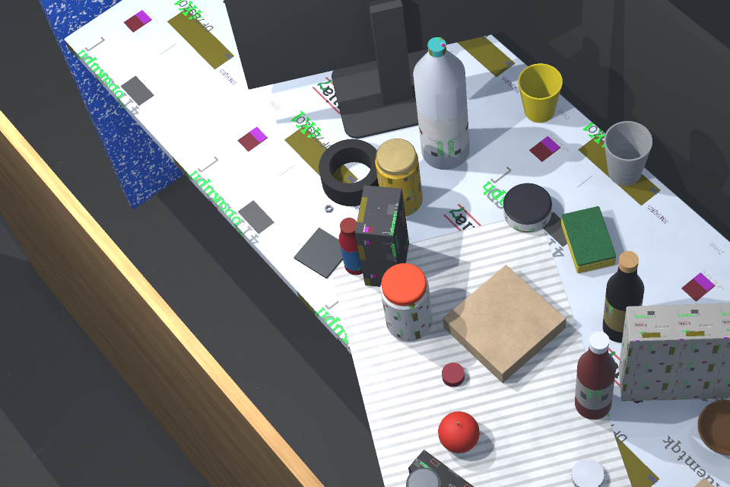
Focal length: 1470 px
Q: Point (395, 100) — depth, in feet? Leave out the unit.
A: 8.9
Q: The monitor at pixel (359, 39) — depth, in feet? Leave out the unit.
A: 8.5
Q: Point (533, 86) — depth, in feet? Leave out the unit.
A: 8.8
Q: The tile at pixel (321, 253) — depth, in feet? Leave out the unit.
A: 8.5
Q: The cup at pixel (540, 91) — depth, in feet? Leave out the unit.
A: 8.9
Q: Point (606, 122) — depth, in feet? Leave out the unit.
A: 9.8
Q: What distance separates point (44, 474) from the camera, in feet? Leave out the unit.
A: 10.3
